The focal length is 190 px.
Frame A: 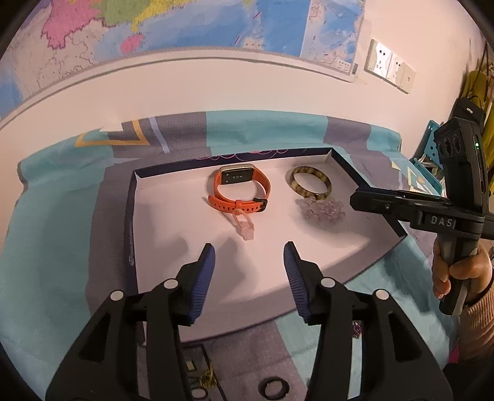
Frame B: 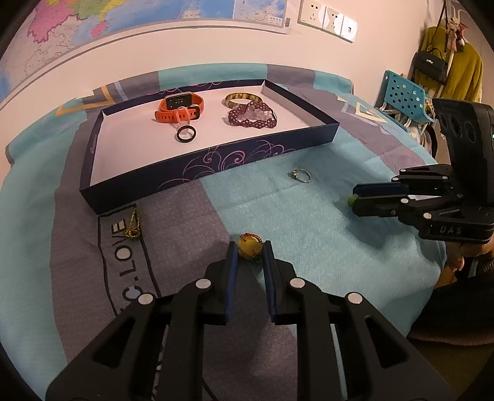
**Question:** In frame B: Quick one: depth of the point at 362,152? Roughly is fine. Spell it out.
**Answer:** Twenty-four centimetres.

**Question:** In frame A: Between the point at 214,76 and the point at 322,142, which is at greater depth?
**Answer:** The point at 322,142.

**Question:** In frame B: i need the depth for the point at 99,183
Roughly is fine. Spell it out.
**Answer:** Eleven centimetres.

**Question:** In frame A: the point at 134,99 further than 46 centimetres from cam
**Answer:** No.

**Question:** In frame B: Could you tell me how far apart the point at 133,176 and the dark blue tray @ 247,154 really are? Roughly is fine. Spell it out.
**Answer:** Ten centimetres.

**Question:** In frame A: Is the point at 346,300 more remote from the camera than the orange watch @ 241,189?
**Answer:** No.

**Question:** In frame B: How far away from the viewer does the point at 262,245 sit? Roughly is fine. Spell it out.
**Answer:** Thirteen centimetres.

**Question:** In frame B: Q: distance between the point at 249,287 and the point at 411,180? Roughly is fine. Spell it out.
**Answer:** Eighteen centimetres.

